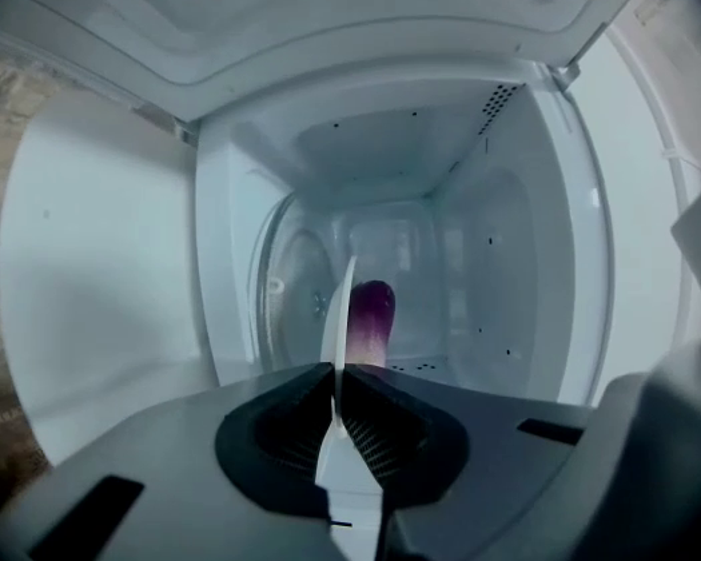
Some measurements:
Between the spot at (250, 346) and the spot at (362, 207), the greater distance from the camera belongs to the spot at (362, 207).
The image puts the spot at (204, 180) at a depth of 92 mm.
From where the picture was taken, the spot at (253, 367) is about 105 mm away.
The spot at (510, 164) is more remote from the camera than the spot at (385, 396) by 41 mm.
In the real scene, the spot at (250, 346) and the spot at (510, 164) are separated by 212 mm, point to point.
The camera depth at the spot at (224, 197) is 96 mm.
